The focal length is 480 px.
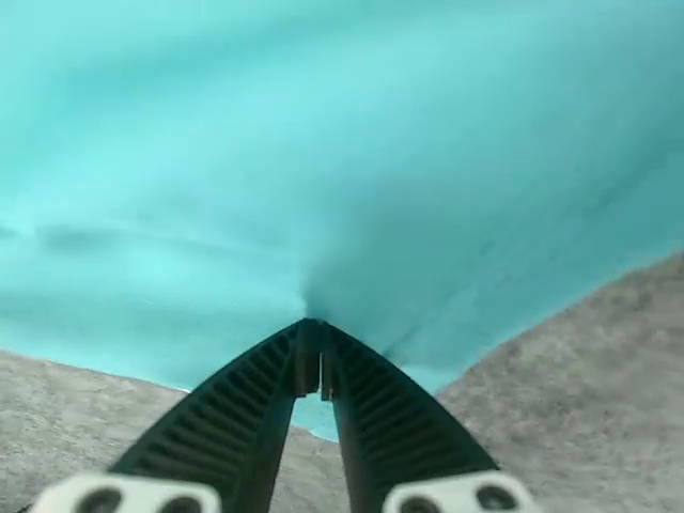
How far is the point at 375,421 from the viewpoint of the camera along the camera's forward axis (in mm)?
94

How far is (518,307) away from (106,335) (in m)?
0.128

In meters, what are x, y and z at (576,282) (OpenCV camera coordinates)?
(0.059, 0.007, 0.128)

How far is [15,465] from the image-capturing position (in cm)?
23.4

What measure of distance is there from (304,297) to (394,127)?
5.5 cm

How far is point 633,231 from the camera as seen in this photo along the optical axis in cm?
11.8

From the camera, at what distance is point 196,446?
86 mm

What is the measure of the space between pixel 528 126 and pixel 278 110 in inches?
2.22

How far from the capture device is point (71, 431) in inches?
8.33

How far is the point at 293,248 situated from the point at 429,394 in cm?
5.4

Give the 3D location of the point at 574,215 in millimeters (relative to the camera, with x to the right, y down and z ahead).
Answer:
(54, -10, 116)

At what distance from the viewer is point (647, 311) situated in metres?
0.134

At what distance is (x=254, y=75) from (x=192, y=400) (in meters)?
0.071

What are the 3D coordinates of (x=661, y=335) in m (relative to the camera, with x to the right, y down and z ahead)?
(0.089, 0.022, 0.139)

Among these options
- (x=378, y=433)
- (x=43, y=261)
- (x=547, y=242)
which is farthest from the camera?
(x=43, y=261)

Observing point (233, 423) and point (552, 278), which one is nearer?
point (233, 423)

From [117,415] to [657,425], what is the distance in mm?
204

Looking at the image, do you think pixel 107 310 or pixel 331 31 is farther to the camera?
pixel 107 310

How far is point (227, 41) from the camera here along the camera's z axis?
10.4 cm

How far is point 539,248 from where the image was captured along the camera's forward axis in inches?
4.82

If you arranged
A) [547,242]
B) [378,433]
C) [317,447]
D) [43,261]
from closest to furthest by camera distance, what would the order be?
[378,433], [547,242], [43,261], [317,447]

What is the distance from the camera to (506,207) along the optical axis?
0.118m

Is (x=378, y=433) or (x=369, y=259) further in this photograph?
(x=369, y=259)
